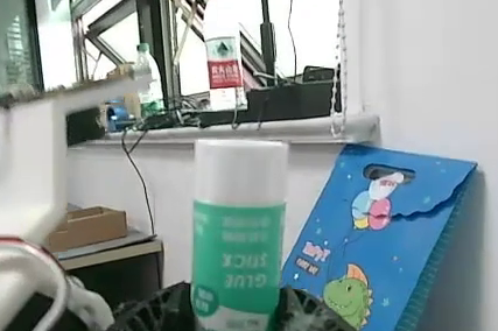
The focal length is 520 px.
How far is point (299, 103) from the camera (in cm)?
70.0
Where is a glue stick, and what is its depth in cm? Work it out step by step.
Location: (239, 266)
Opposite edges: (192, 306), (275, 309)
Apparent span = √((275 - 192)² + (309 - 306)²) = 83 px
True span ≈ 1.9 cm
Depth = focal length · true span / apparent span = 520 · 1.9 / 83 = 11.9 cm
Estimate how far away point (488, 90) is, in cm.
48.8
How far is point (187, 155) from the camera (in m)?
1.035
